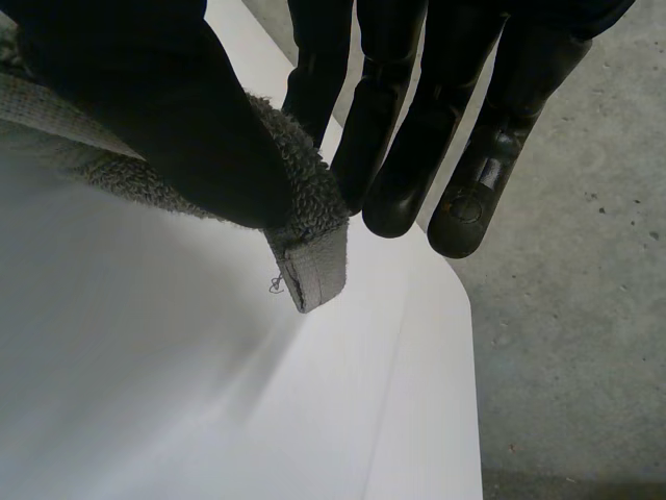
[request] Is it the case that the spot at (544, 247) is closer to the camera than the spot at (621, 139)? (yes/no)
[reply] No.
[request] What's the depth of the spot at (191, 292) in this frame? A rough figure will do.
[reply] 204 mm.
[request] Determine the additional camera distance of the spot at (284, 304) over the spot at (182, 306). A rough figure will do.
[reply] 63 mm.
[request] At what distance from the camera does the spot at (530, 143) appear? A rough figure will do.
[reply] 534 mm.
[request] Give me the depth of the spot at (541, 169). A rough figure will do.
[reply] 541 mm.
